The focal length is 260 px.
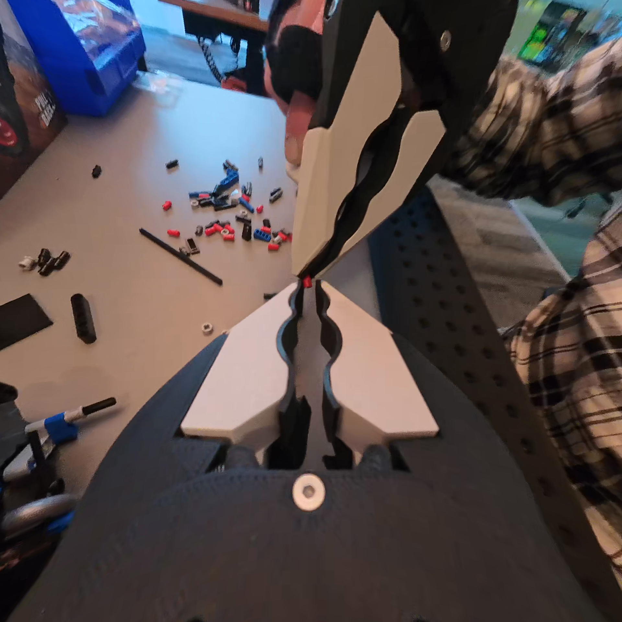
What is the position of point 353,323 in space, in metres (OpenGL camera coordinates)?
(0.016, -0.005, -0.100)

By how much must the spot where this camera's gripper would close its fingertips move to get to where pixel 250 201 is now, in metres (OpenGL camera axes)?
(-0.068, 0.108, -0.142)

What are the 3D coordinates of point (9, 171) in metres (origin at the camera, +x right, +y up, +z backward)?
(-0.276, 0.128, -0.240)

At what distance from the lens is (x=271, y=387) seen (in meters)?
0.074

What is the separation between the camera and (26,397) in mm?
152

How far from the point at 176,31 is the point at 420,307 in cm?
421.6

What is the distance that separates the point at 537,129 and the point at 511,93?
0.185 feet

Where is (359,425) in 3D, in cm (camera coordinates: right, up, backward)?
(1.2, -2.9, -6.6)

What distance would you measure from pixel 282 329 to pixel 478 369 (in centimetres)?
17.0

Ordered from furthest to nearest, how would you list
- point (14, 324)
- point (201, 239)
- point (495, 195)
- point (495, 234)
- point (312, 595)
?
point (495, 234), point (495, 195), point (201, 239), point (14, 324), point (312, 595)

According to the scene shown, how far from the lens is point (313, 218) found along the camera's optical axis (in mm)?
120

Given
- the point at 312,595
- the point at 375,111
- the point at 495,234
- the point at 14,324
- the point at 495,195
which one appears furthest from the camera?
the point at 495,234

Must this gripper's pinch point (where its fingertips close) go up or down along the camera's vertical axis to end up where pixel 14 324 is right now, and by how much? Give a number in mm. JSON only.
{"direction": "down", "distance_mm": 24}

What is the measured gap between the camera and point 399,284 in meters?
0.234

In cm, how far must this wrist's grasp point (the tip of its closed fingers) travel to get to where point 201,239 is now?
15.1

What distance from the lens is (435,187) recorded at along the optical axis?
6.337 ft

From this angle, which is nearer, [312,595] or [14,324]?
[312,595]

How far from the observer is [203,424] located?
2.56 inches

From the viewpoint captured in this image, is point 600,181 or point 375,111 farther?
point 600,181

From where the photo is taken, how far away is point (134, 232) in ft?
0.780

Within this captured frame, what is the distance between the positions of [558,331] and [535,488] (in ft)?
0.496

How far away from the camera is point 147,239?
23.6cm

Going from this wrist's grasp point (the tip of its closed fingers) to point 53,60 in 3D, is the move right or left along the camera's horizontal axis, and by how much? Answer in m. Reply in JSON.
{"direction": "left", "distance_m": 0.279}

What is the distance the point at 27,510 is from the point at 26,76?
1.267ft

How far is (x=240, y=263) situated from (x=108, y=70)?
319mm

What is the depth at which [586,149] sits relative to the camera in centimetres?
25.3

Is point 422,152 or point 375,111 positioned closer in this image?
point 375,111
